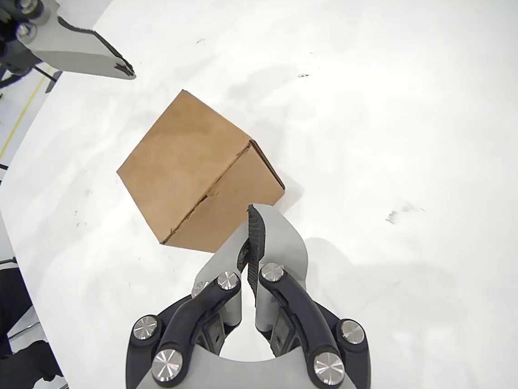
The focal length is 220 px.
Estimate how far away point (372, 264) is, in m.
0.155
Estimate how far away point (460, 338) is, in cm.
12.6
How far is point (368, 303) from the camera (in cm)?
15.1
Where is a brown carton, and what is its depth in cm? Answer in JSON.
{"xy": [193, 177], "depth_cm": 13.0}
